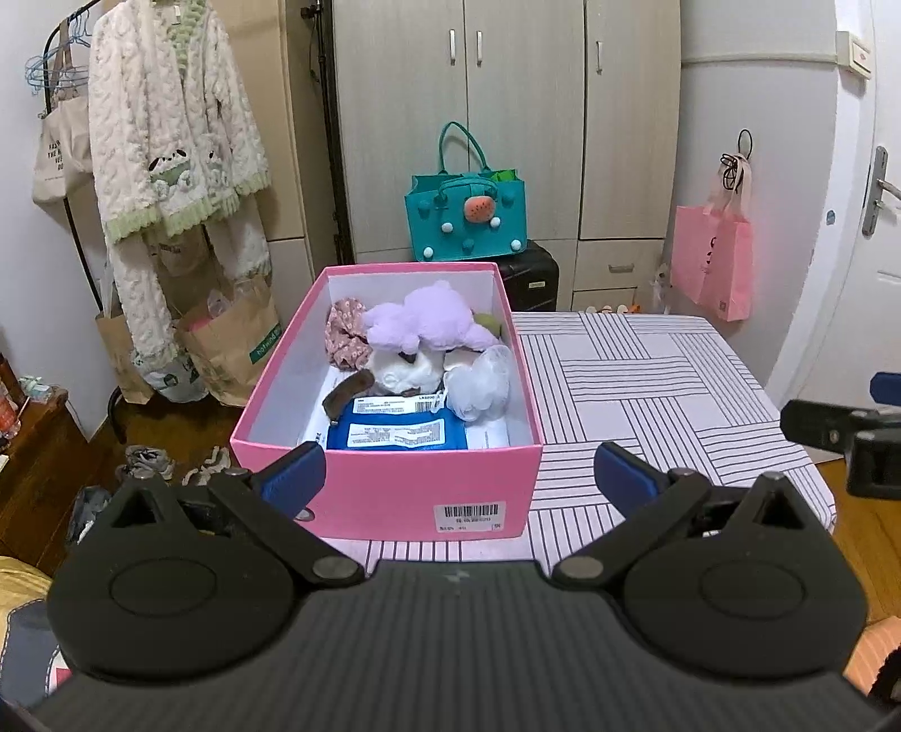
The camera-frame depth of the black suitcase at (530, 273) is one hundred seven centimetres.
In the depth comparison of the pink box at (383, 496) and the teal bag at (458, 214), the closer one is the pink box.
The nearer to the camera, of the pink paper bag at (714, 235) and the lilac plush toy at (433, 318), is the lilac plush toy.
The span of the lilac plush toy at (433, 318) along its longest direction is ten centimetres.
